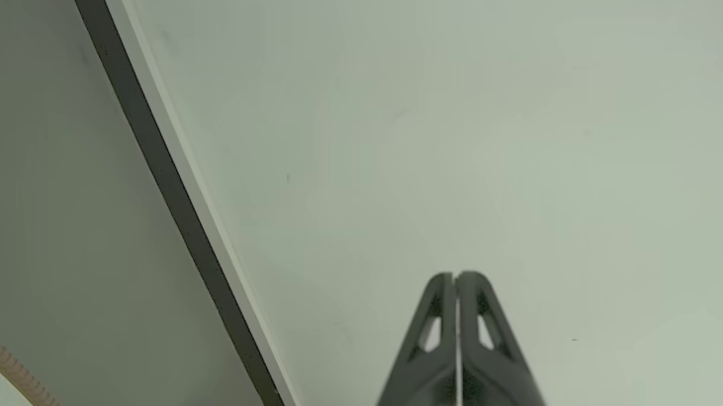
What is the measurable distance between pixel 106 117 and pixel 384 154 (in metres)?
0.360

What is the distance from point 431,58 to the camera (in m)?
0.591

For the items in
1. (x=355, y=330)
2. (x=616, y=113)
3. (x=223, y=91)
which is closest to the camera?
(x=616, y=113)

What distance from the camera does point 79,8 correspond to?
663 mm

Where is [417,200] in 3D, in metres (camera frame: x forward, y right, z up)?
(0.677, 0.080, 0.004)

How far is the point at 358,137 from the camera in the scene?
656mm

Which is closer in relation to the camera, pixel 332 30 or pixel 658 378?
pixel 332 30

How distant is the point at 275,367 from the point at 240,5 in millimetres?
592

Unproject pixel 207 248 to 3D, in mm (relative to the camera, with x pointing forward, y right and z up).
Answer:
(790, -234, -72)

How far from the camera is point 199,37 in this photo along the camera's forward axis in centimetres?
64.7

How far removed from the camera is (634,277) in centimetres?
65.2

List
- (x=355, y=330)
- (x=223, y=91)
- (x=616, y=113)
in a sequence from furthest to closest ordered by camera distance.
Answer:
(x=355, y=330), (x=223, y=91), (x=616, y=113)

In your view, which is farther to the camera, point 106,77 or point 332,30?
point 106,77

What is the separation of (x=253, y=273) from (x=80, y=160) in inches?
11.05

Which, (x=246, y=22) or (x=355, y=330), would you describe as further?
(x=355, y=330)

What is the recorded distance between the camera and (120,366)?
65.1cm

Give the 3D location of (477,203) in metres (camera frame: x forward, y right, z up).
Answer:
(0.658, 0.161, 0.001)

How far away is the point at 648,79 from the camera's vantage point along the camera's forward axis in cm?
53.9

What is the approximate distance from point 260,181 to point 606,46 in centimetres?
48.6

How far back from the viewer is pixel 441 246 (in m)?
0.703

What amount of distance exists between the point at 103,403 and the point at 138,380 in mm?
62

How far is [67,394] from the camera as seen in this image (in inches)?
22.64

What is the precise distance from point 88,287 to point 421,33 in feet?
1.641
